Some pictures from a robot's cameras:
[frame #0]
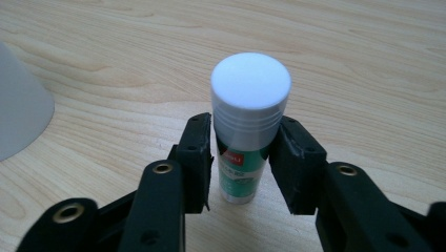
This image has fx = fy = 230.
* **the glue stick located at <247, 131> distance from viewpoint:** 7.7 centimetres
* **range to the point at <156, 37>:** 24.9 centimetres
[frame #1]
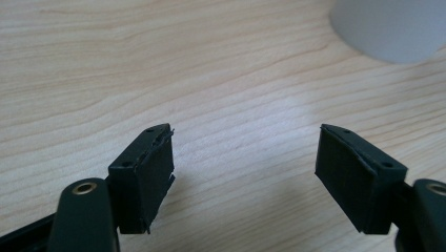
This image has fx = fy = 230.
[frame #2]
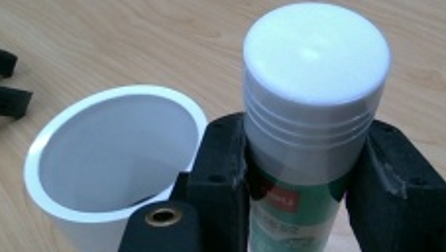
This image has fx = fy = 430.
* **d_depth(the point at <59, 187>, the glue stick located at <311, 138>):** 14.1 centimetres
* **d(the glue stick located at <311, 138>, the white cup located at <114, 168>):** 19.8 centimetres
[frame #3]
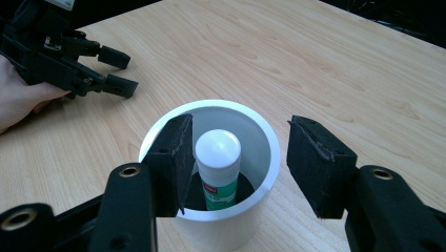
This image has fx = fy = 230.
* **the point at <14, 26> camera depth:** 22.4 centimetres
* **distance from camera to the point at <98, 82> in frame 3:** 26.5 centimetres
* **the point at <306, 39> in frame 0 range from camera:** 24.2 centimetres
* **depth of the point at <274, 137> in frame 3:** 14.3 centimetres
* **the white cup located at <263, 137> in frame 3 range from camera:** 14.9 centimetres
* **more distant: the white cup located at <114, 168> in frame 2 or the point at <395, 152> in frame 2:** The white cup located at <114, 168> in frame 2
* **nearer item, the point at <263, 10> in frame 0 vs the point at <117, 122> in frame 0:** The point at <117, 122> in frame 0
